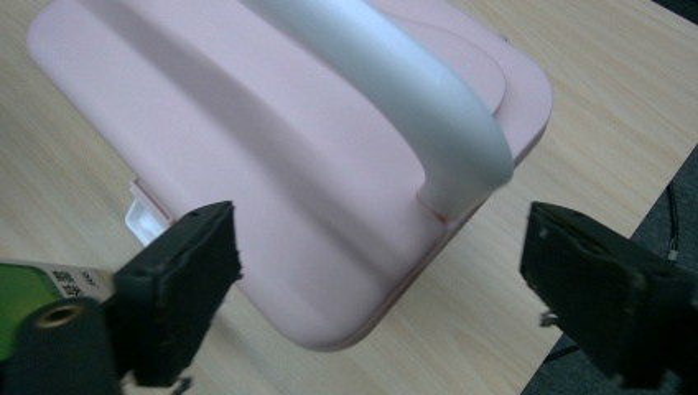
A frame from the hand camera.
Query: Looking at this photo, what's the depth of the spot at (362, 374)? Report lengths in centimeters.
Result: roughly 25.8 cm
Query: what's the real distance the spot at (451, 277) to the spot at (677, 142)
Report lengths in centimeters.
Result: roughly 21.8 cm
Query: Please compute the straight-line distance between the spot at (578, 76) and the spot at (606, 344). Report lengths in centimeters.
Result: roughly 31.7 cm
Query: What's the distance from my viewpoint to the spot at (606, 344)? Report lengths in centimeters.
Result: roughly 6.8 cm
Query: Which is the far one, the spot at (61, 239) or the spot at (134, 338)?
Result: the spot at (61, 239)
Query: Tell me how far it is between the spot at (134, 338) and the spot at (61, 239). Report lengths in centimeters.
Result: roughly 31.2 cm
